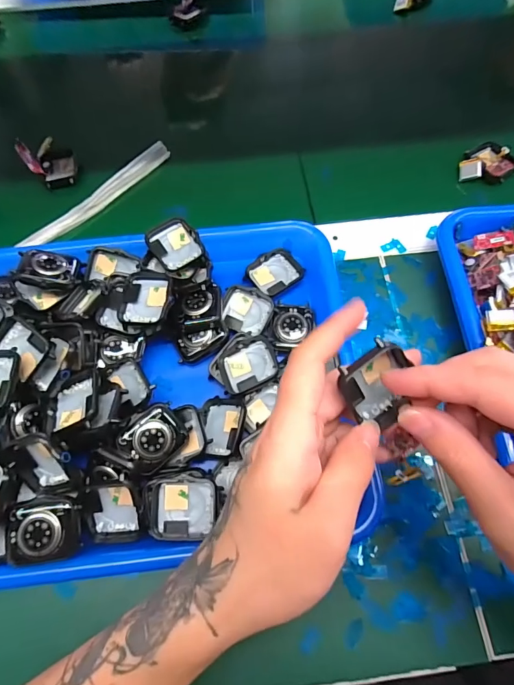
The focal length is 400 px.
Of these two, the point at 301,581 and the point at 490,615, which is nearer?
the point at 301,581

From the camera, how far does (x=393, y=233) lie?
374 millimetres

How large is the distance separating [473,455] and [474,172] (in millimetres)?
320

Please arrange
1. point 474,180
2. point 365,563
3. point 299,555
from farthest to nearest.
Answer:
point 474,180 > point 365,563 > point 299,555

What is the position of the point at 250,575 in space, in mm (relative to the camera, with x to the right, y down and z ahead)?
(-3, 95, 165)

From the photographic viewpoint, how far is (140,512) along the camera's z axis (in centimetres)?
25.5

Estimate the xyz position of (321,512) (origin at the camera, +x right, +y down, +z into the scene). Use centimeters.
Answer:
(2.7, 7.2, 17.1)

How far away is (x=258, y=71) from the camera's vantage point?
1641mm

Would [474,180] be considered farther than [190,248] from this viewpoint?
Yes

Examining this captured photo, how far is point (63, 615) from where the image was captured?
33.1cm

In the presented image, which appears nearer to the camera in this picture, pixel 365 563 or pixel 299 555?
pixel 299 555

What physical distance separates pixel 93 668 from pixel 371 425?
0.554 feet

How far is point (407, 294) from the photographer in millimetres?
350

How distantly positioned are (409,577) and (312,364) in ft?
0.614

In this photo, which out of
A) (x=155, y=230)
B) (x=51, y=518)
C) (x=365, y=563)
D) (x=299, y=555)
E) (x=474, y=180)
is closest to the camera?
(x=299, y=555)

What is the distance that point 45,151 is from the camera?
1.328 ft

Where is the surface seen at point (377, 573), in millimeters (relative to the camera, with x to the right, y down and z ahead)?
(81, 155, 271)

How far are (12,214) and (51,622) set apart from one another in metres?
0.644

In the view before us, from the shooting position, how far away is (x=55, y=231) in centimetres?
37.6

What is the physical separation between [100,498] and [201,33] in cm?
56.7

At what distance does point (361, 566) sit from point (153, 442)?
6.40 inches

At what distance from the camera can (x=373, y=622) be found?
26.0 cm

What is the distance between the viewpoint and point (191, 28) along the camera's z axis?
505mm
